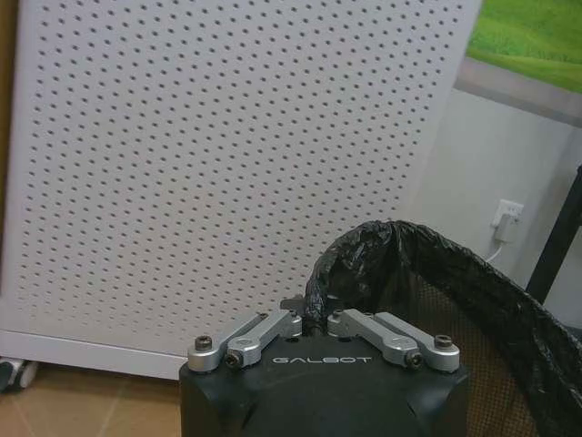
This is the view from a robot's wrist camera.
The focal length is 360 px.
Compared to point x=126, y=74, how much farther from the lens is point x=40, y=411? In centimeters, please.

7.1 centimeters

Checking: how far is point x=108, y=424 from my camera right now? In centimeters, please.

50.8 centimeters

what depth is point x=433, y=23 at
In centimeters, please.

45.5 centimeters

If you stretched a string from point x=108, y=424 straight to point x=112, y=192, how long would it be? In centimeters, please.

33.4 centimeters

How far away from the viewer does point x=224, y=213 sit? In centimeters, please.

48.7 centimeters

